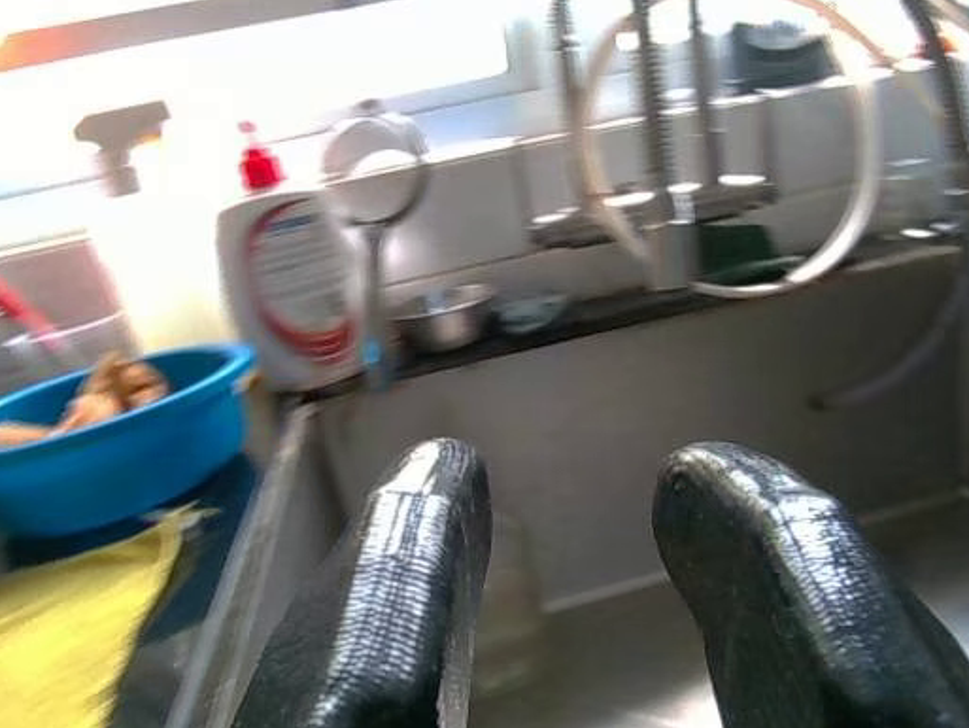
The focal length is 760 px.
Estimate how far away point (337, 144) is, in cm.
54.3
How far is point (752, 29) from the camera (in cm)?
61.4
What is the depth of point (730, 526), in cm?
8.0
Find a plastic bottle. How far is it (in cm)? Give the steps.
Position in the image: (288, 261)
Edges: (269, 152), (309, 389)
Size in the image = sqrt((309 - 269)**2 + (389 - 152)**2) = 240 px
Real size ~ 16.0 cm
Depth = focal length * real size / size in the image = 760 * 16.0 / 240 = 50.7 cm
